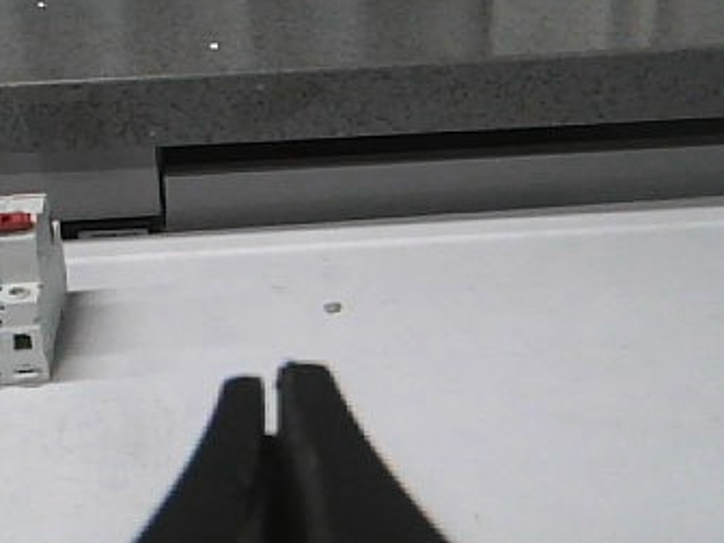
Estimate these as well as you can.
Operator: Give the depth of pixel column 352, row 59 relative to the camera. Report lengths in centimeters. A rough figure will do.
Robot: 55 cm.
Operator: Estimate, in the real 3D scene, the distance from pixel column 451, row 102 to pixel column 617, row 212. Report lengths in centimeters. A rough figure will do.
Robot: 12 cm.
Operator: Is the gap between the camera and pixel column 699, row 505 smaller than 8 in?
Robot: No.
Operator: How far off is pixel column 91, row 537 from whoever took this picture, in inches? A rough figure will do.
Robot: 15 in.
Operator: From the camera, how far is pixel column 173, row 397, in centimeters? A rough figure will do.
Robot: 46 cm.
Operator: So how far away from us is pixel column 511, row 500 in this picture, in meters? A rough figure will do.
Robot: 0.41 m.
